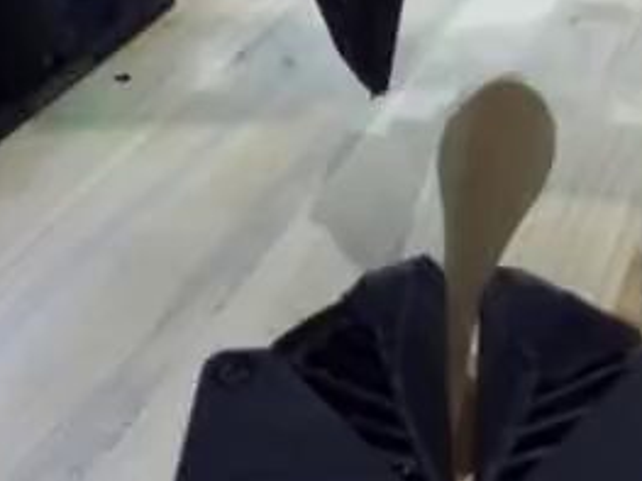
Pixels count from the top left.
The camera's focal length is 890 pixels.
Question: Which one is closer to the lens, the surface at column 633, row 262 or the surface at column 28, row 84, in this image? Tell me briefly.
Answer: I'd say the surface at column 633, row 262.

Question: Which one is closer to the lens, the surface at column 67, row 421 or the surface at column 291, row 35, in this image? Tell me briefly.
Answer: I'd say the surface at column 67, row 421.

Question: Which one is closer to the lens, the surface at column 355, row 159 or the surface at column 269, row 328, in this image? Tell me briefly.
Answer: I'd say the surface at column 269, row 328.

